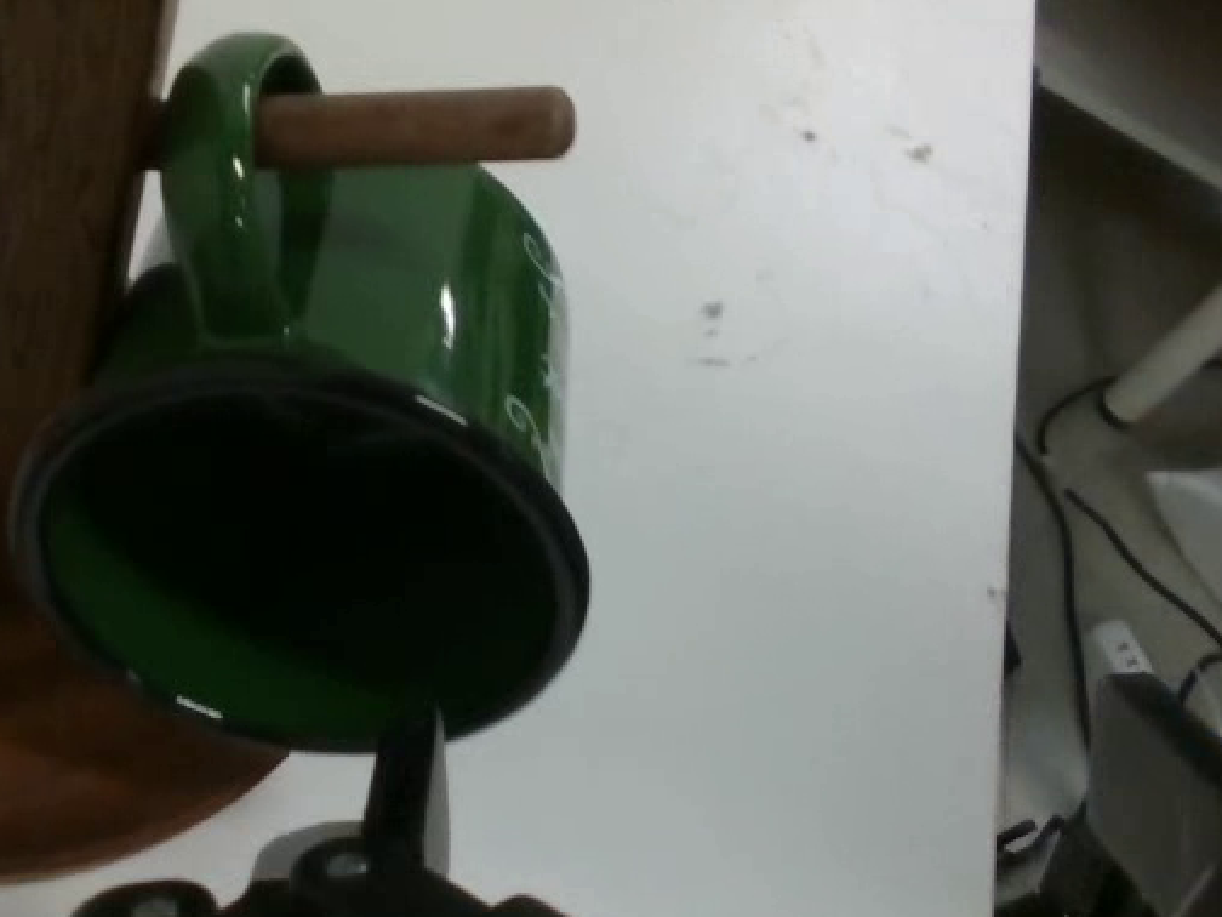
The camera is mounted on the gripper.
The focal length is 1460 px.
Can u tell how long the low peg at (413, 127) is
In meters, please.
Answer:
0.045m
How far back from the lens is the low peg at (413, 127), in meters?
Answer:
0.204m
